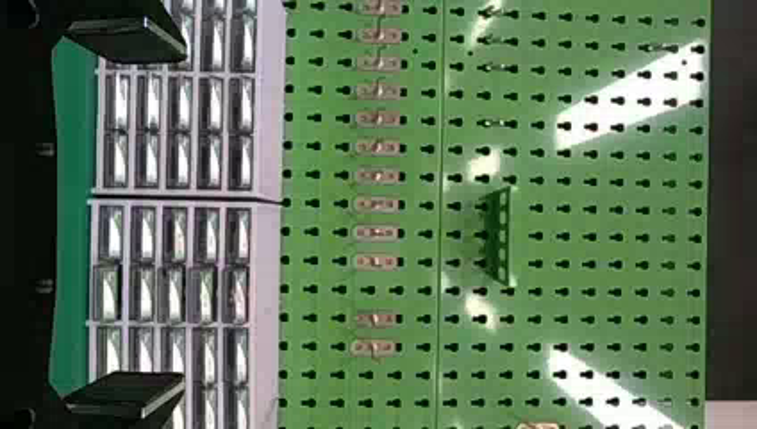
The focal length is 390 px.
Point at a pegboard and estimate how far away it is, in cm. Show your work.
Location: (540, 111)
Edges: (284, 214), (706, 214)
Apparent size = 706 - 284 = 422 px
Actual size ~ 75.9 cm
Distance = focal length * actual size / apparent size = 390 * 75.9 / 422 = 70.1 cm
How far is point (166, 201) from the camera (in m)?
0.510
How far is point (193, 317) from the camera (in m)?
0.502
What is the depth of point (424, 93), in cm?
69.2
